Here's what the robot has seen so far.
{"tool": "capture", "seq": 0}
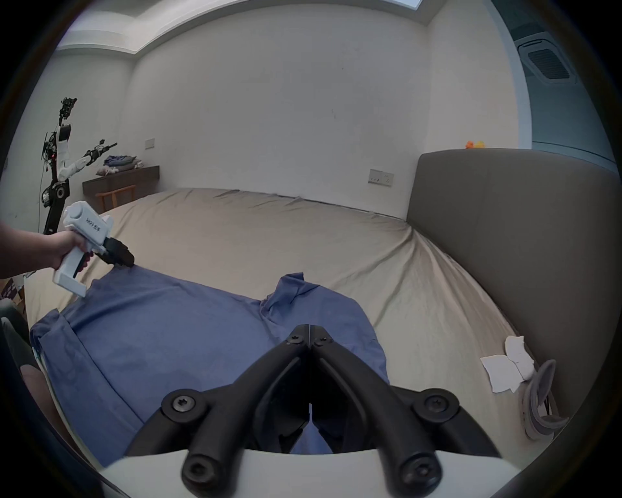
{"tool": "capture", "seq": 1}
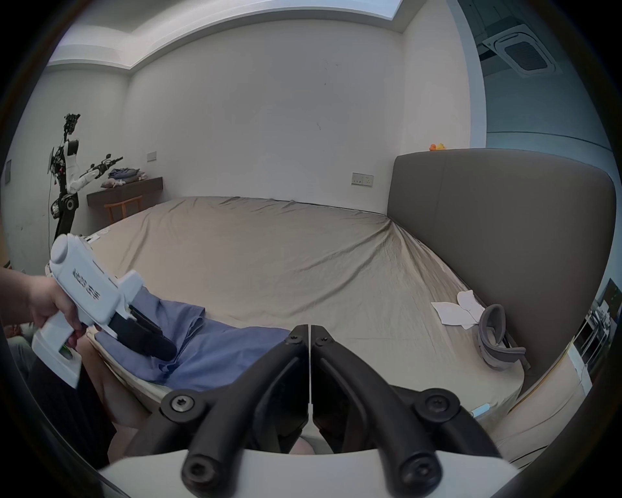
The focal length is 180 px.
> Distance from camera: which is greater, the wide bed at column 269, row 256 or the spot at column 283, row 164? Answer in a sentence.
From the camera's viewpoint, the farther of the wide bed at column 269, row 256 and the spot at column 283, row 164 is the spot at column 283, row 164.
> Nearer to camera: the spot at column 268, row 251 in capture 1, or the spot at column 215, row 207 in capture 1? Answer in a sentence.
Of the spot at column 215, row 207 in capture 1 and the spot at column 268, row 251 in capture 1, the one nearer the lens is the spot at column 268, row 251 in capture 1.
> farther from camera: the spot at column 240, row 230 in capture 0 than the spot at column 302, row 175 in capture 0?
no
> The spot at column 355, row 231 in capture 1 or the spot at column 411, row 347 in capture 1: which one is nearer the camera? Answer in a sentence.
When the spot at column 355, row 231 in capture 1 and the spot at column 411, row 347 in capture 1 are compared by distance to the camera, the closer is the spot at column 411, row 347 in capture 1.
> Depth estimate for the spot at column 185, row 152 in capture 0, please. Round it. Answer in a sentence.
The spot at column 185, row 152 in capture 0 sits 121 centimeters from the camera.
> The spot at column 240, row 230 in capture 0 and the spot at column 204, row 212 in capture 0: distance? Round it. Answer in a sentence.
The estimated distance from the spot at column 204, row 212 in capture 0 to the spot at column 240, row 230 in capture 0 is 31 centimeters.
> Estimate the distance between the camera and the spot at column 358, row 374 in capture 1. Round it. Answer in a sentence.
Along the camera's viewing axis, the spot at column 358, row 374 in capture 1 is 6 centimeters out.
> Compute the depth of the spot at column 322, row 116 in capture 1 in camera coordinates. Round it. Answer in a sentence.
Seen from the camera, the spot at column 322, row 116 in capture 1 lies at a depth of 120 centimeters.
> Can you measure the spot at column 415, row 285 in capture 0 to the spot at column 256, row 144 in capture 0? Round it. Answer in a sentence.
Taking depth into account, the spot at column 415, row 285 in capture 0 and the spot at column 256, row 144 in capture 0 are 132 centimeters apart.
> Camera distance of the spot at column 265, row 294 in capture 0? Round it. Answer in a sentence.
The camera is separated from the spot at column 265, row 294 in capture 0 by 36 centimeters.
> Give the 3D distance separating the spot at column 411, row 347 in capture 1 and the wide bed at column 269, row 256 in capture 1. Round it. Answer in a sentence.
Between the spot at column 411, row 347 in capture 1 and the wide bed at column 269, row 256 in capture 1, the distance is 49 centimeters.
